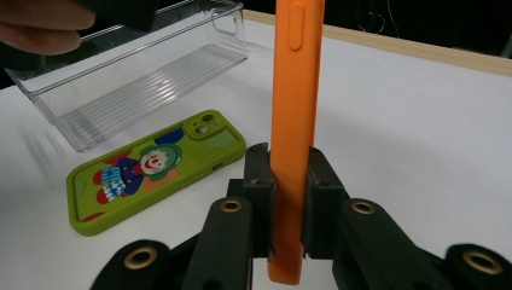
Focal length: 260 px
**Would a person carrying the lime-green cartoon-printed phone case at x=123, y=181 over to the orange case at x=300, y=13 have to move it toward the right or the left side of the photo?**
Right

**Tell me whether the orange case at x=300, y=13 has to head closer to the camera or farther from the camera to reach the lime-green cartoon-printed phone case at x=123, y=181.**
Farther

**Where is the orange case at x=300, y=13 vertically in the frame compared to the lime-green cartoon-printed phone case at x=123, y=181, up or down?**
Up

